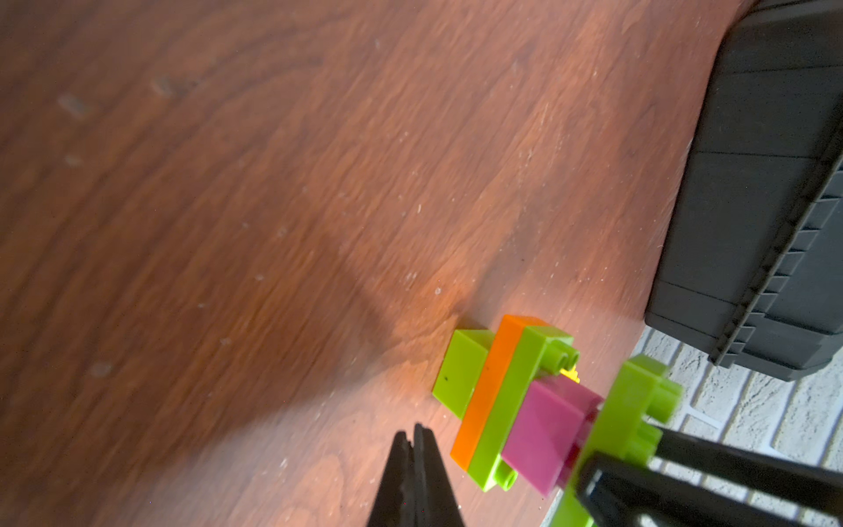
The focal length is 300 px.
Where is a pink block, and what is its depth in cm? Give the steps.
Position in the image: (557, 412)
Edges: (526, 479), (572, 381)
Size in pixels = √((572 - 526)² + (479 - 381)²) = 108 px
True size ≈ 3.8 cm
Distance from the camera = focal length · true size / size in pixels = 300 · 3.8 / 108 = 10.6 cm
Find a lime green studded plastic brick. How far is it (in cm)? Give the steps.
Position in the image: (470, 344)
Edges: (442, 363), (479, 376)
Size in pixels = √((479 - 442)² + (376 - 363)²) = 39 px
True size ≈ 1.7 cm
Distance from the camera = focal length · true size / size in pixels = 300 · 1.7 / 39 = 13.1 cm
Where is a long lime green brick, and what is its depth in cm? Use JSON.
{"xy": [642, 394], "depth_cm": 9.7}
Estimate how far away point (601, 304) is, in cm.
28.0
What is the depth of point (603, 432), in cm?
10.0
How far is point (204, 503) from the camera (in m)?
0.081
